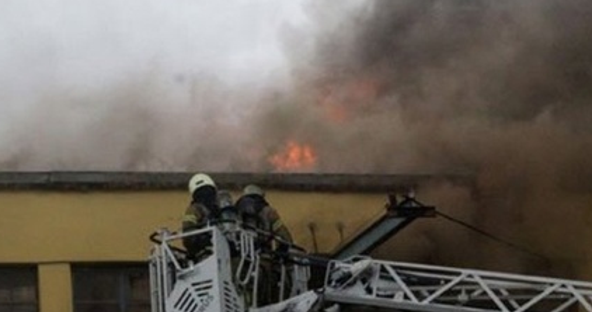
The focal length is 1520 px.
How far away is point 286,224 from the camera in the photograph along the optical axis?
19179mm

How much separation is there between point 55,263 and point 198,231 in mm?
3905

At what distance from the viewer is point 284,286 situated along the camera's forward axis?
15407 millimetres

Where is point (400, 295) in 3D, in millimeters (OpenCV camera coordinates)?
(1027, 1372, 14883)

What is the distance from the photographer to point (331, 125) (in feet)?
71.0

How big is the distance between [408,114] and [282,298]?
20.2 ft

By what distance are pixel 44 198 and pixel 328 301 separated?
511 cm

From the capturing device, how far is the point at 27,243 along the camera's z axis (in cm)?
1838

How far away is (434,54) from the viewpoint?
2177 cm

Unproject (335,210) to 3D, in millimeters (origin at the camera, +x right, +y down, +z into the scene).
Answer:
(514, 694, 19462)

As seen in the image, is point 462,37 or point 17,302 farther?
point 462,37

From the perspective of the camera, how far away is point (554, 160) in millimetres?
19516

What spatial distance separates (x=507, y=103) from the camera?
67.4ft

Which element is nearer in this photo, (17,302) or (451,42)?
(17,302)

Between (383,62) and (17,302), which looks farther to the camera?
(383,62)

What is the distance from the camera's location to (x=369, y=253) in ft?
59.8

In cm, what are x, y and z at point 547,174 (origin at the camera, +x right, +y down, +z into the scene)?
(325, 24, 1955)

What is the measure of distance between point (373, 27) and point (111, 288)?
666 cm

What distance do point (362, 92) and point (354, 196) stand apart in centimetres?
287

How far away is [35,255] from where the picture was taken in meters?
18.3

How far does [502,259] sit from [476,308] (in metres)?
4.58
